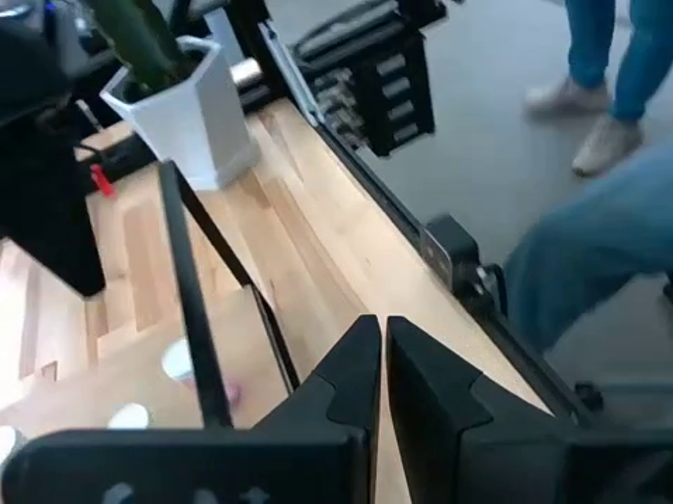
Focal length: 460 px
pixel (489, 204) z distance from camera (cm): 150.0
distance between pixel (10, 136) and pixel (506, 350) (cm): 32.0
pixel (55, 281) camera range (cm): 54.5
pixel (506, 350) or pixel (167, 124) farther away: pixel (167, 124)
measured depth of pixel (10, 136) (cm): 17.0
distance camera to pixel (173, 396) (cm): 33.9
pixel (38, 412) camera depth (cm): 36.4
